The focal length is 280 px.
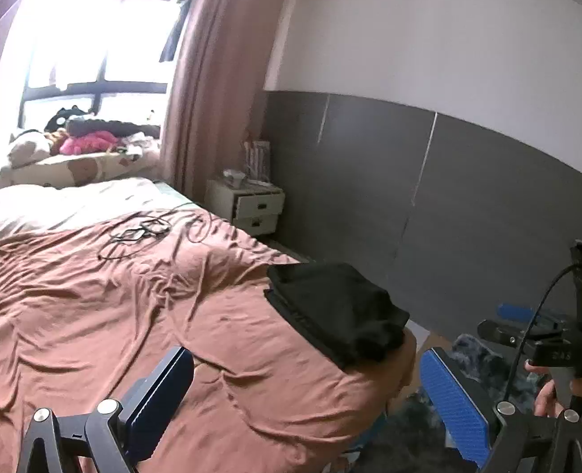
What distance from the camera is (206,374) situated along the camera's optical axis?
0.418 meters

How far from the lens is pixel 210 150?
1.750 m

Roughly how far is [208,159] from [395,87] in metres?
1.273

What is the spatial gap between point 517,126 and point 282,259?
4.168 ft

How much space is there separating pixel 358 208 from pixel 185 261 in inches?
44.83

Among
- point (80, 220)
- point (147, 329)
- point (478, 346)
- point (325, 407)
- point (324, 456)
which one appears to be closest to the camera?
point (324, 456)

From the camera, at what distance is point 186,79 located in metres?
1.397

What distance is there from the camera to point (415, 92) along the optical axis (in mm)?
1232

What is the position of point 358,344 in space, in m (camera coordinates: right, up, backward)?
(0.132, -0.210, -0.491)

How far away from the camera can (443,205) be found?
4.094 feet

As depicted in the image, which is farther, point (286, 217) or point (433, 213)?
point (286, 217)

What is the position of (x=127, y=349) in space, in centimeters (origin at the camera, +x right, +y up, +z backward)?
(-32.0, -20.7, -42.6)

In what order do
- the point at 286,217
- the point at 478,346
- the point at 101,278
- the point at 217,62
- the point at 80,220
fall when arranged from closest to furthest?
1. the point at 101,278
2. the point at 80,220
3. the point at 478,346
4. the point at 217,62
5. the point at 286,217

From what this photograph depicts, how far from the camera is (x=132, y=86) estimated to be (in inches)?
76.09

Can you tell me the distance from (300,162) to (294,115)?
356 mm

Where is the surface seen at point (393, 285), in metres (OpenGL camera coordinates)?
(0.598, -0.281, -1.501)

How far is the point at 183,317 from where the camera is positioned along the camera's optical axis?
551mm

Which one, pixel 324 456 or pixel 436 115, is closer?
pixel 324 456

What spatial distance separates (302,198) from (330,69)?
919 mm

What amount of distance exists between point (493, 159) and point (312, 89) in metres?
1.225

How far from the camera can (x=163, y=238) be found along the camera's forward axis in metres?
0.830

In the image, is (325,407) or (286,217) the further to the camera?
(286,217)

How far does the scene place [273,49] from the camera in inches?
70.06
